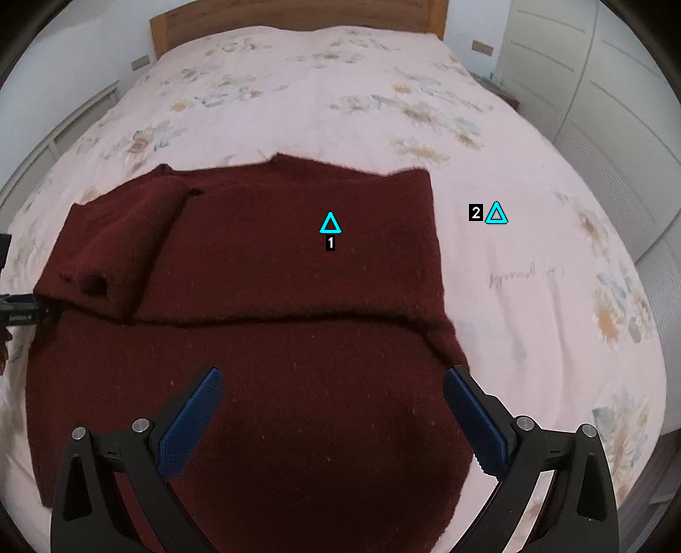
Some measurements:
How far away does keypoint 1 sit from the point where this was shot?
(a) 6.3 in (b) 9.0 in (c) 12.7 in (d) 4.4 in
b
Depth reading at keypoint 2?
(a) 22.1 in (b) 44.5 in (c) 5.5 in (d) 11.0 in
d
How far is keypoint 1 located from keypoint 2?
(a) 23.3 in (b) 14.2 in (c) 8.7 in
c
